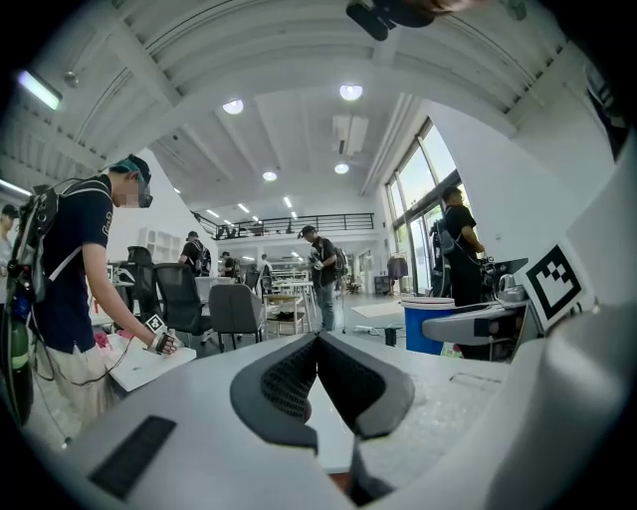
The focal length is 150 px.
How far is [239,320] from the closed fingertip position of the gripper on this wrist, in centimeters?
122.0

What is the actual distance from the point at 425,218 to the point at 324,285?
351.2cm

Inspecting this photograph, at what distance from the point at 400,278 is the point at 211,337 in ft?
16.072

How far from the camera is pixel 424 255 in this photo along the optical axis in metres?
3.552

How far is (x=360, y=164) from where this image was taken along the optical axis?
5.181 m

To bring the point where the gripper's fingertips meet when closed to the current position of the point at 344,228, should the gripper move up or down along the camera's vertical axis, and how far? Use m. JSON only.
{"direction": "up", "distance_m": 1.194}

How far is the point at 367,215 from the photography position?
6.202 meters

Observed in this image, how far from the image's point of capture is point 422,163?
3.215 meters

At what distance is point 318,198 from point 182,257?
557.8 cm

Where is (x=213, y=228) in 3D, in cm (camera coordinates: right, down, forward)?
(-490.2, -127.7, 621.1)

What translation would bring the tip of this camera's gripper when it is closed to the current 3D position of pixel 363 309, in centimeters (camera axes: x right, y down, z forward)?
(108.8, 121.7, 323.6)

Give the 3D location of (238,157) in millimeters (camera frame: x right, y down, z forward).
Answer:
(-3270, -4055, 5152)

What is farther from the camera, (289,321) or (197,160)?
(197,160)

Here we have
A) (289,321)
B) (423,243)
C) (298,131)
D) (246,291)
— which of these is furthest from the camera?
(298,131)

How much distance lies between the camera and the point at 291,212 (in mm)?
6672

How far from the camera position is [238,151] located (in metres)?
4.861

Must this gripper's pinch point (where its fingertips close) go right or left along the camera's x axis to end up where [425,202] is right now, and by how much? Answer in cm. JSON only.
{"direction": "right", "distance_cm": 276.9}

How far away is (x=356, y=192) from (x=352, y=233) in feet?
6.697

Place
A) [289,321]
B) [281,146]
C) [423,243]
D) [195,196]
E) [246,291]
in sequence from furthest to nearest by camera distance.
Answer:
[195,196], [281,146], [423,243], [289,321], [246,291]

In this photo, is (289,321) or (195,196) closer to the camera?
(289,321)

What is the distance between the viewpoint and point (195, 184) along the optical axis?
556.0 centimetres

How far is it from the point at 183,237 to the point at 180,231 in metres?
0.172

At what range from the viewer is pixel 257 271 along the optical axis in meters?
3.191

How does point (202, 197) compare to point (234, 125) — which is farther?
point (202, 197)

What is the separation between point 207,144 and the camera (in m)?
4.123

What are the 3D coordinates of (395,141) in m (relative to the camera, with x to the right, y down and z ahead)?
(2.336, -3.399, 3.547)

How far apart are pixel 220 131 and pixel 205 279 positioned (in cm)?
555.0
